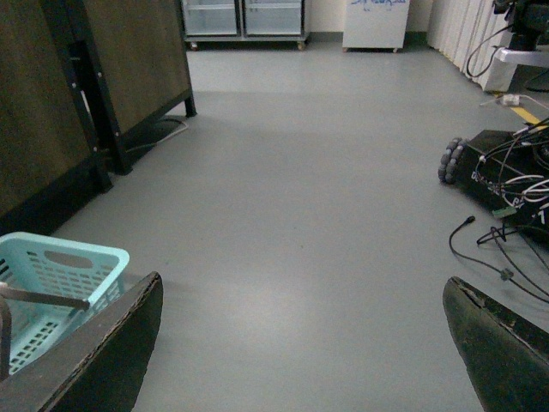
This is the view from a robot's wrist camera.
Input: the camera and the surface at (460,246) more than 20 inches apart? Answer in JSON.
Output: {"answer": true}
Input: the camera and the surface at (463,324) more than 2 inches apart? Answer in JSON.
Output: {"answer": true}
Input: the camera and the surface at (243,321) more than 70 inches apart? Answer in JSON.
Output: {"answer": false}
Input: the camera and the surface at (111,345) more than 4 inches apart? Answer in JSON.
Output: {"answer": false}
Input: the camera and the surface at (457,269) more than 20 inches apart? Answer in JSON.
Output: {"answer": true}
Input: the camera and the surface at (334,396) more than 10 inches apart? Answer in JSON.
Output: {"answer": true}
